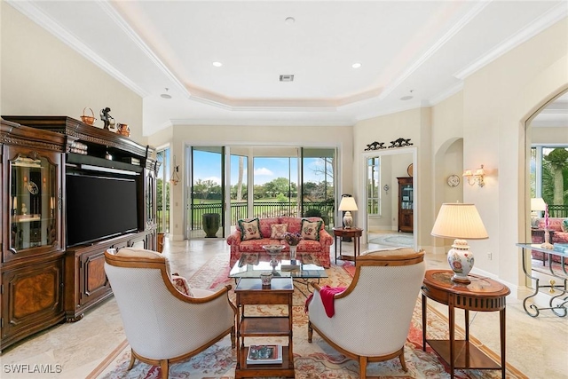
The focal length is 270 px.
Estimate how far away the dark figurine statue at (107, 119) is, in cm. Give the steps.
Edge pixels: (104, 108), (110, 129)
True size ≈ 30.3 cm
Size in pixels = sqrt((110 - 104)^2 + (129 - 108)^2) = 22 px
Distance from the camera = focal length * true size / size in pixels = 270 * 30.3 / 22 = 371.9 cm
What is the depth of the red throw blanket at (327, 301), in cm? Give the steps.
Edge pixels: (305, 311), (345, 288)
True size ≈ 36.0 cm
Size in pixels = sqrt((345 - 305)^2 + (311 - 288)^2) = 46 px
Distance from the camera = focal length * true size / size in pixels = 270 * 36.0 / 46 = 211.3 cm
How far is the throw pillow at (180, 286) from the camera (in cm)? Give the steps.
Edge pixels: (176, 273), (187, 295)
True size ≈ 19.2 cm
Size in pixels = sqrt((187 - 176)^2 + (295 - 273)^2) = 25 px
Distance from the camera = focal length * true size / size in pixels = 270 * 19.2 / 25 = 207.4 cm
